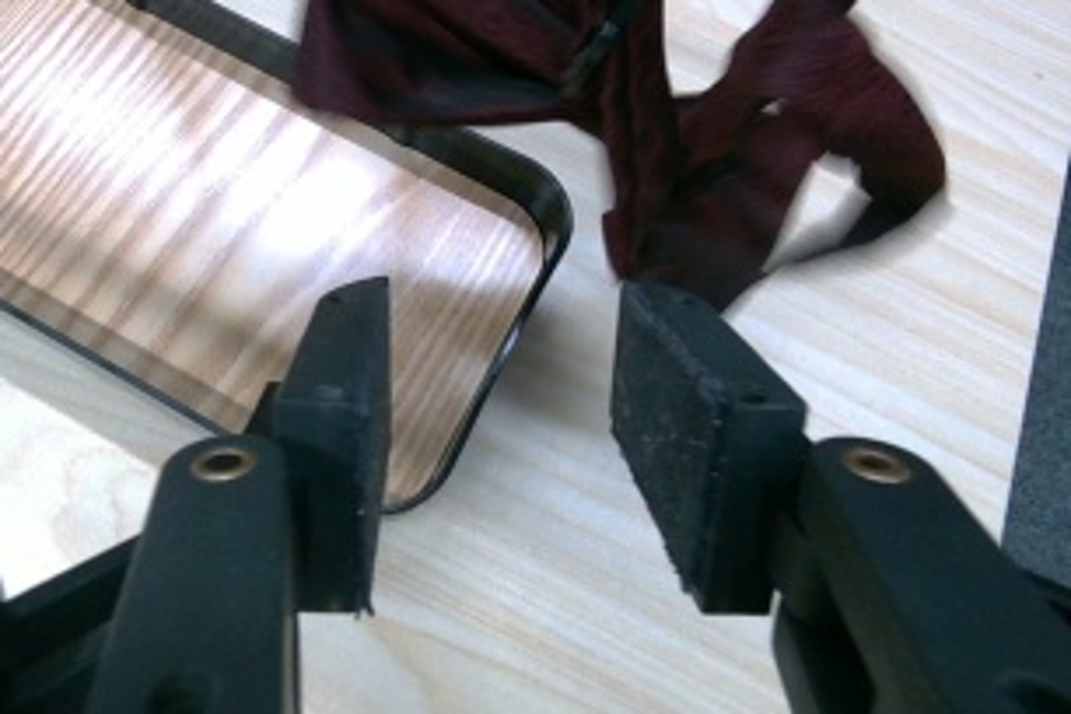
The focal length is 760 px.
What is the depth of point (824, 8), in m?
0.099
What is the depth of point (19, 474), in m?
0.187
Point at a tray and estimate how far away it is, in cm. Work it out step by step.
Location: (15, 103)
Edges: (56, 338), (222, 10)
Span in pixels = √((222 - 56)² + (338 - 10)²) = 368 px
Actual span ≈ 10.2 cm
Distance = focal length · actual span / span in pixels = 760 · 10.2 / 368 = 21.1 cm
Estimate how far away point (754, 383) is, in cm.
7.6
